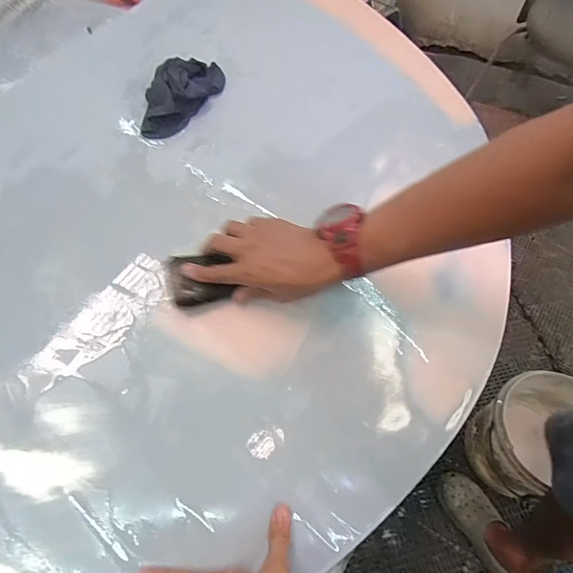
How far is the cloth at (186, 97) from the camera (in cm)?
59.2
